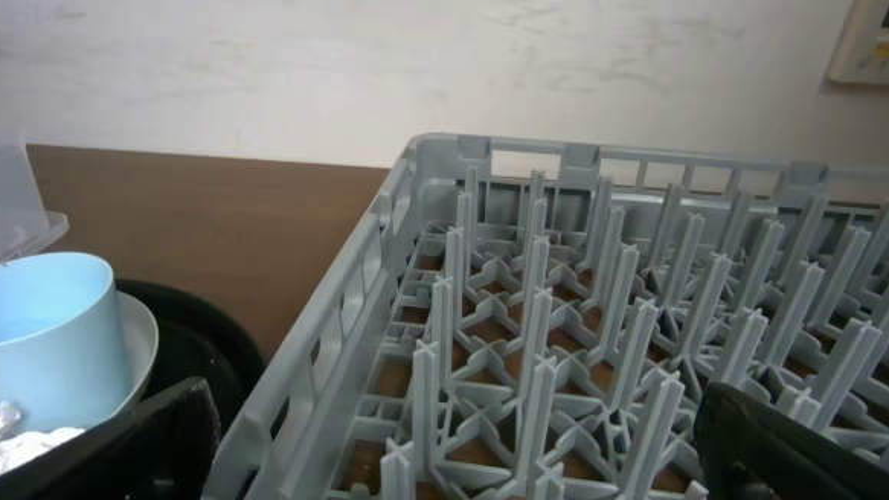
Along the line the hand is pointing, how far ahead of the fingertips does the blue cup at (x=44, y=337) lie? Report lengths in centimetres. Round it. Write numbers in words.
ten centimetres
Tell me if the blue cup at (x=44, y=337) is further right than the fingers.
nope
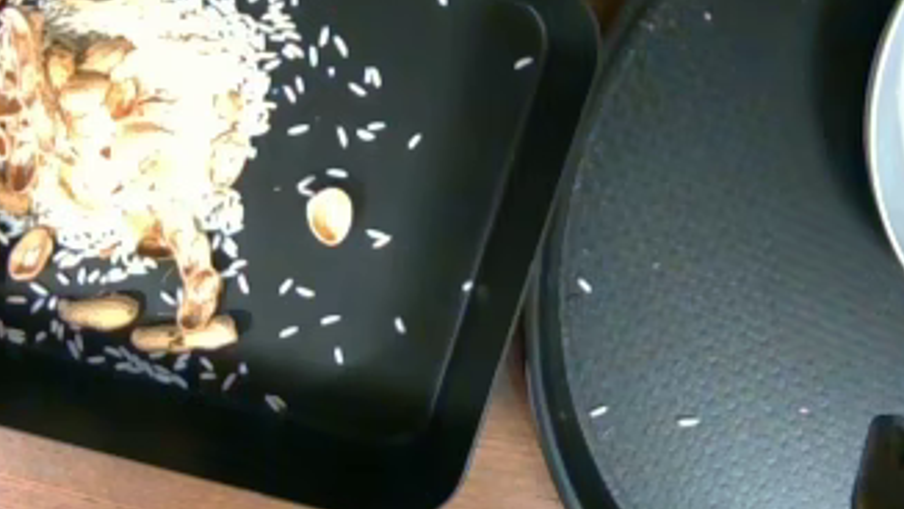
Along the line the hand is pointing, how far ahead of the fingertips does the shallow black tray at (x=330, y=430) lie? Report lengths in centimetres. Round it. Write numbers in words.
eighteen centimetres
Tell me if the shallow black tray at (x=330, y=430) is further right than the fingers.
nope
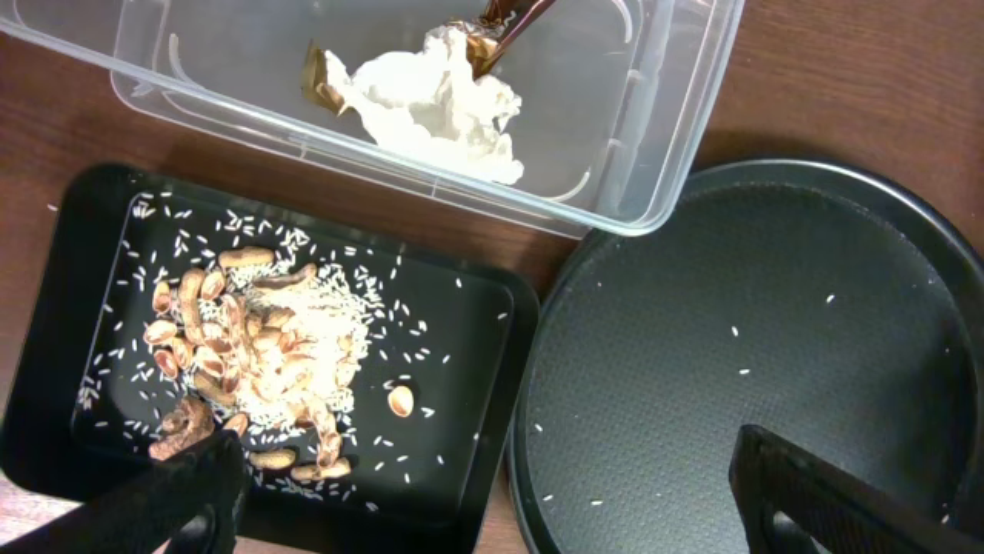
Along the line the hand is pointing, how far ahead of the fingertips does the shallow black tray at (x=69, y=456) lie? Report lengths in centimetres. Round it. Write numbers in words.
fifteen centimetres
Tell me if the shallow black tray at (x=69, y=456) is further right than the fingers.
nope
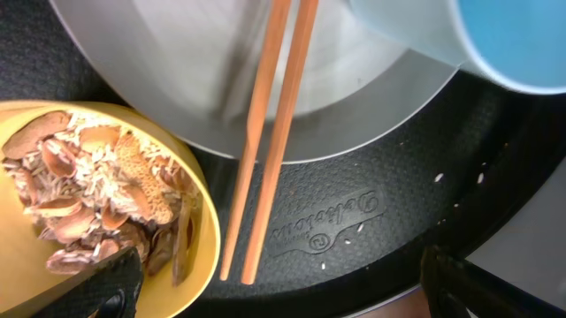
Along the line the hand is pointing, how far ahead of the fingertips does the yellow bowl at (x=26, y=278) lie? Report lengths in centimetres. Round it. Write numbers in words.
three centimetres
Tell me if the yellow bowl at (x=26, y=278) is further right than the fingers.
nope
